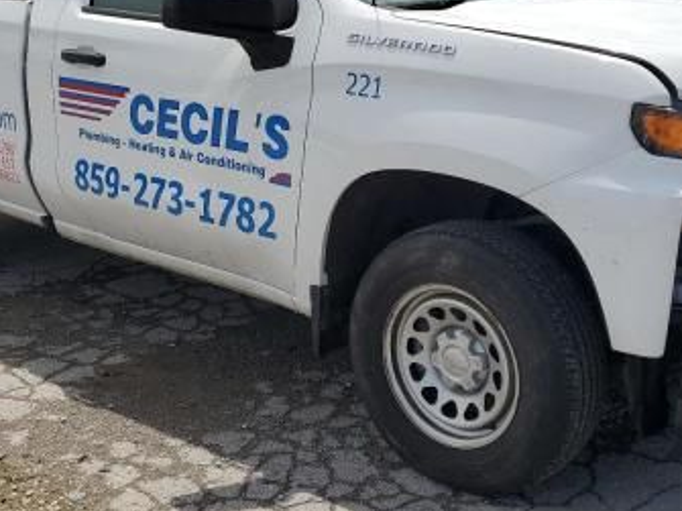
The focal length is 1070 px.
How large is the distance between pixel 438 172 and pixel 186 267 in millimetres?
1315

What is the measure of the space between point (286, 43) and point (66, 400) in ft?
5.24

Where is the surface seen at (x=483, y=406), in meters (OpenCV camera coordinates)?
(0.42, 0.44, 3.21)

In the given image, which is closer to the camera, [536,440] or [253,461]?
[536,440]

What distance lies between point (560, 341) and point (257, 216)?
1.16m

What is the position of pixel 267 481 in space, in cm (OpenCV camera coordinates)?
(-23, 70, 343)

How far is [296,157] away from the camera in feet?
11.2

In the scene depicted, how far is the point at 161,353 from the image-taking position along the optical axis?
447cm

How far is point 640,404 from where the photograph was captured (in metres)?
3.00

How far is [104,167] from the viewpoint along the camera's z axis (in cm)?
406

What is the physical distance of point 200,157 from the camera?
370 cm

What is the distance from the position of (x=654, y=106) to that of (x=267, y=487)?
1653 millimetres

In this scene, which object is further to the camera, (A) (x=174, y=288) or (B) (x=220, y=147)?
(A) (x=174, y=288)

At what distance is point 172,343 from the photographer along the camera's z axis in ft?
15.0

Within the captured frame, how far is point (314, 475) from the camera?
11.4 feet

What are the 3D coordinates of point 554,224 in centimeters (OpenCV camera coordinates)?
(61, -9, 303)

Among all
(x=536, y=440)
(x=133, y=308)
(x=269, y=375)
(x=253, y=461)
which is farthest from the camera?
(x=133, y=308)

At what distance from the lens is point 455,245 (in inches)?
121

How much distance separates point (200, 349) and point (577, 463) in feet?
5.57

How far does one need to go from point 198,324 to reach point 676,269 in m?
2.46

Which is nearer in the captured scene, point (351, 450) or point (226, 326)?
point (351, 450)

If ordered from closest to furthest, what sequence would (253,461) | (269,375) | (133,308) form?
(253,461) < (269,375) < (133,308)

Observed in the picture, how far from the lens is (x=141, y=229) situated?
4.05 metres
